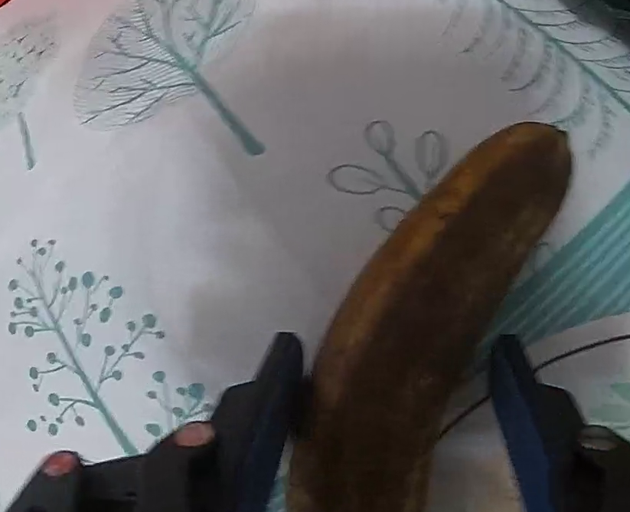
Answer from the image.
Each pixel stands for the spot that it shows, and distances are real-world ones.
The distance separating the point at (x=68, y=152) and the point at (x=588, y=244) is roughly 200 mm.
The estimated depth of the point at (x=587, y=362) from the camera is 117 mm.
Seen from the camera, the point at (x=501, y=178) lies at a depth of 107 mm.
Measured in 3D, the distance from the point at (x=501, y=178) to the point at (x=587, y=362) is 61 mm.
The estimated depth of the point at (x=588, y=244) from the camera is 125 mm.
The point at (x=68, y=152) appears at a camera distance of 178 mm.
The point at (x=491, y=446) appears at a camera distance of 119 mm.
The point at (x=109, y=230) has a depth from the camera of 163 mm.
